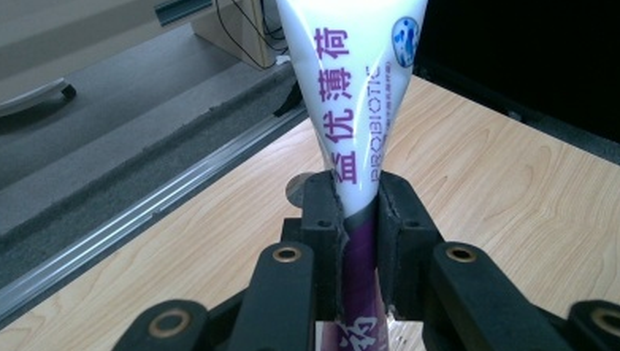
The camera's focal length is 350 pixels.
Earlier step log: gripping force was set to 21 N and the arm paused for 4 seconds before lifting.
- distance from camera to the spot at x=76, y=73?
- Maybe 1669 millimeters.
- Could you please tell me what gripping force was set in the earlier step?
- The gripping force was set to 21 N.
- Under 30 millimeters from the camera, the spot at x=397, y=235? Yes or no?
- no
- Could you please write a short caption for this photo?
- Toothpaste tube held by a robot gripper
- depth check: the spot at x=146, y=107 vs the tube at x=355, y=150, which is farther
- It's the spot at x=146, y=107.
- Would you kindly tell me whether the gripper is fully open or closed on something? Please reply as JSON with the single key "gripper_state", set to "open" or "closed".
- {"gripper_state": "closed"}
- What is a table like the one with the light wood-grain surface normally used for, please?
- Working at or placing things on
